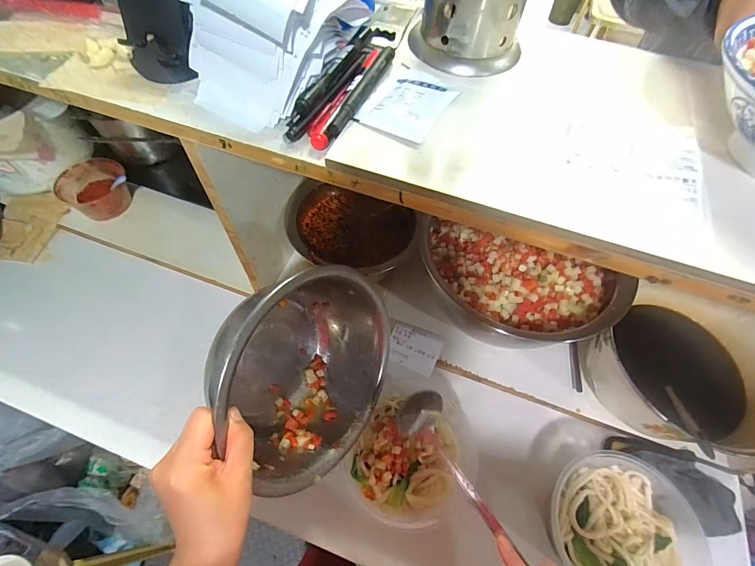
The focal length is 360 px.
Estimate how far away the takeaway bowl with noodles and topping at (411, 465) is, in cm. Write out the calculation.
Opposite edges: (410, 388), (410, 530)
Real size parallel to the image plane ≈ 18.4 cm
Size in the image = 530 - 388 = 142 px
Distance from the camera = focal length · real size / size in the image = 360 · 18.4 / 142 = 46.6 cm
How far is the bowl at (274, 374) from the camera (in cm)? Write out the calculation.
Opposite edges: (294, 274), (293, 494)
Real size parallel to the image plane ≈ 24.3 cm
Size in the image = √((294 - 293)² + (494 - 274)²) = 220 px
Distance from the camera = focal length · real size / size in the image = 360 · 24.3 / 220 = 39.8 cm
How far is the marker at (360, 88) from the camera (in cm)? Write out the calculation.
Opposite edges: (393, 48), (327, 138)
Real size parallel to the image plane ≈ 10.2 cm
Size in the image = √((393 - 327)² + (138 - 48)²) = 112 px
Distance from the camera = focal length · real size / size in the image = 360 · 10.2 / 112 = 32.8 cm
